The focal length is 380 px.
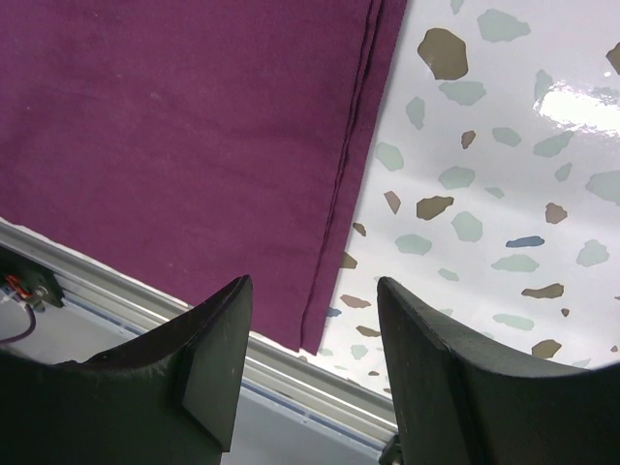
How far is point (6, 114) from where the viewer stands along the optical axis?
268mm

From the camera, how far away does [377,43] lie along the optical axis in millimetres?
149

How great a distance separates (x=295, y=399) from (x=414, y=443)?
326 mm

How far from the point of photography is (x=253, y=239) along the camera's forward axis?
252 millimetres

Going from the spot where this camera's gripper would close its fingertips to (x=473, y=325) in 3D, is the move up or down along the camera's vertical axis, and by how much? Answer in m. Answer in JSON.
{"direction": "down", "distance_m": 0.035}

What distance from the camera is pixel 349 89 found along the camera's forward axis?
0.537 feet

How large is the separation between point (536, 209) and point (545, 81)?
0.056 meters

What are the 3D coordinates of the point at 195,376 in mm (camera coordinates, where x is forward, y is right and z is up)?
(80, -26, -29)

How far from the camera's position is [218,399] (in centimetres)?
9.8

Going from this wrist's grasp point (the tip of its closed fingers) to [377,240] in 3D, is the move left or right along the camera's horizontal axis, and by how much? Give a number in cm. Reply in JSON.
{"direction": "right", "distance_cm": 3.5}

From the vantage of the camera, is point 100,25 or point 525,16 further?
point 100,25

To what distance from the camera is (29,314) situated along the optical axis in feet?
1.781

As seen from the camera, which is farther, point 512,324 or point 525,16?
point 512,324

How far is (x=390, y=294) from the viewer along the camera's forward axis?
0.402ft

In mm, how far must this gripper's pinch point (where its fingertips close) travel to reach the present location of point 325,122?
78

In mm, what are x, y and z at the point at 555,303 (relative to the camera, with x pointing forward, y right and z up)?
(196, 124, -34)

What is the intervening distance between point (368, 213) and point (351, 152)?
3.8cm

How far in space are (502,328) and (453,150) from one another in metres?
0.118

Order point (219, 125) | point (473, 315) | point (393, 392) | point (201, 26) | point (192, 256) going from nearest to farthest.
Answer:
point (393, 392), point (201, 26), point (219, 125), point (473, 315), point (192, 256)

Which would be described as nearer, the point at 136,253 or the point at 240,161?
the point at 240,161

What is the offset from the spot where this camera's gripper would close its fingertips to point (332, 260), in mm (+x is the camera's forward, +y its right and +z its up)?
(88, 11, 5)

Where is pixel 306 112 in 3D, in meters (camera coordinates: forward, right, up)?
(0.179, -0.005, 0.059)

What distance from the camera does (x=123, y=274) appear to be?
37.1 cm

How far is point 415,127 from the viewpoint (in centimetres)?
16.6

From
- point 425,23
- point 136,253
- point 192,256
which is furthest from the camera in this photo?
point 136,253

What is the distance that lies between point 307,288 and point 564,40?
192mm

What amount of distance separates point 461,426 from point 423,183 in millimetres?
135
